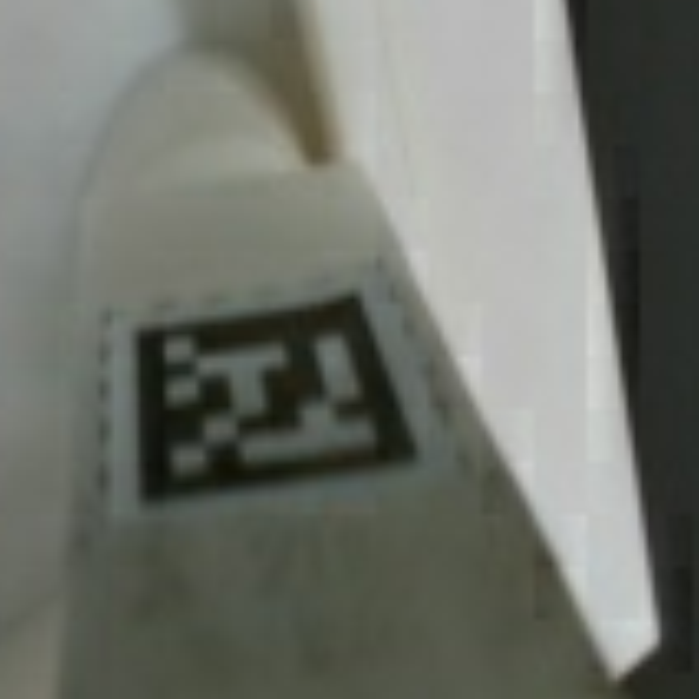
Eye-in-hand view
<question>camera to the spot at pixel <642, 227> distance pls</question>
<answer>168mm.</answer>
<question>If you stretched a string from the spot at pixel <583, 359> straight to the spot at pixel <89, 161>, how long would it be?</question>
<answer>68mm.</answer>
<question>What's the distance to the spot at pixel <583, 359> from the camera position?</question>
<answer>136mm.</answer>
<question>What's the depth of the spot at pixel <82, 207> in this frame?</question>
<answer>143mm.</answer>
<question>distance from camera to the spot at pixel <89, 161>?</question>
<answer>142mm.</answer>
<question>Please report the distance between the lens and the spot at pixel <642, 629>.</question>
<answer>148mm.</answer>
<question>For this image, determine the depth of the spot at pixel <583, 273>.</question>
<answer>134mm.</answer>
<question>What is the true 3D distance from the spot at pixel <642, 227> to the spot at pixel <583, 273>?</question>
<answer>38mm.</answer>
